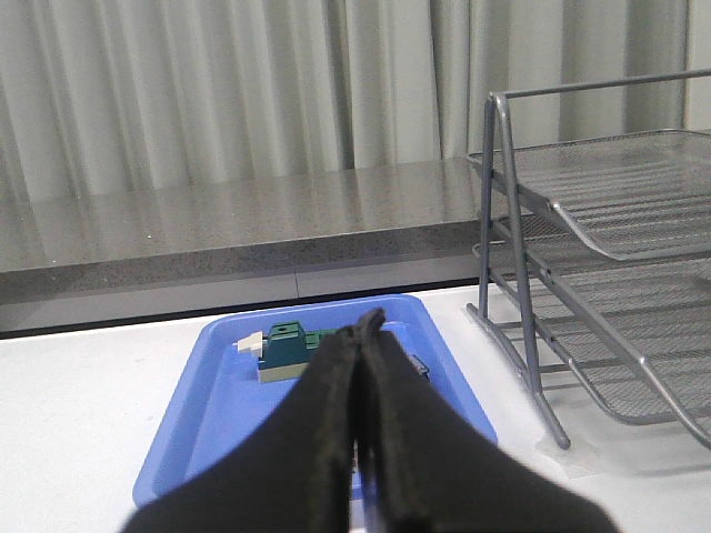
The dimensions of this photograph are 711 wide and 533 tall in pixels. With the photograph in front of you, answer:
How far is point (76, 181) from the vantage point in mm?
1305

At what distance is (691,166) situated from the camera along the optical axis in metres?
0.62

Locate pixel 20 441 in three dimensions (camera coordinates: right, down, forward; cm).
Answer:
(-31.5, 18.7, 51.5)

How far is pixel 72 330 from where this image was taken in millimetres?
764

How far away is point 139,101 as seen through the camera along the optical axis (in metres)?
1.25

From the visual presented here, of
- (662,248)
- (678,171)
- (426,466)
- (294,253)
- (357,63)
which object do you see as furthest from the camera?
(357,63)

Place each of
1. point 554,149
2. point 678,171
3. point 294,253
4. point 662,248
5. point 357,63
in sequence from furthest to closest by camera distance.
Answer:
point 357,63, point 294,253, point 554,149, point 678,171, point 662,248

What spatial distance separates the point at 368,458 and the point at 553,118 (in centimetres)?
133.9

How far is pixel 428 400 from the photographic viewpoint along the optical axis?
85 millimetres

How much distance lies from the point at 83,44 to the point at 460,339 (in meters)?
1.08

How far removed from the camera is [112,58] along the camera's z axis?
1241 millimetres

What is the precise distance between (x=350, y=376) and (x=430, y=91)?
4.068ft

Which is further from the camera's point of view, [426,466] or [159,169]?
[159,169]

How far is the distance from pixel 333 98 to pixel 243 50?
0.23m

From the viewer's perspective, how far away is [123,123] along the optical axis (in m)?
1.29

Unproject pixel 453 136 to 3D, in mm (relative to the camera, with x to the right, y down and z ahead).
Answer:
(232, -252, 1298)

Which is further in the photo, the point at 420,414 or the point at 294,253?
the point at 294,253

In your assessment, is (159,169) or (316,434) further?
(159,169)

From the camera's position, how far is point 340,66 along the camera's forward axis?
126.3cm

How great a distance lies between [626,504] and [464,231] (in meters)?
0.42

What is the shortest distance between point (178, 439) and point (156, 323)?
33.6cm

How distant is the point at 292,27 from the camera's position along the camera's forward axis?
48.69 inches

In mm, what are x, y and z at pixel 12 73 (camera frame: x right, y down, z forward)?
(-746, -365, 1191)
